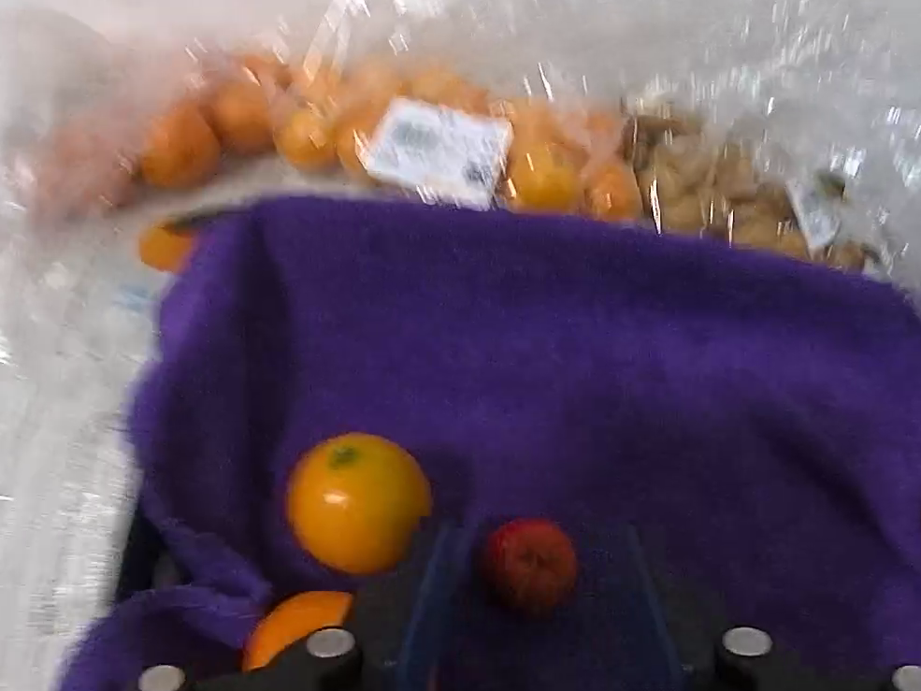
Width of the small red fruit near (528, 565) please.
0.022 meters
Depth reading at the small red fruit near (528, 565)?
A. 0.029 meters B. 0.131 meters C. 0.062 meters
B
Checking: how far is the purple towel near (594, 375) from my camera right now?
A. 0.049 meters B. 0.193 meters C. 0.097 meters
B
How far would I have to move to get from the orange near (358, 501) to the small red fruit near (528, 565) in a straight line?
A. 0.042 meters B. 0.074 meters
A
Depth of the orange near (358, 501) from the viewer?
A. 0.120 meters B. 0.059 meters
A
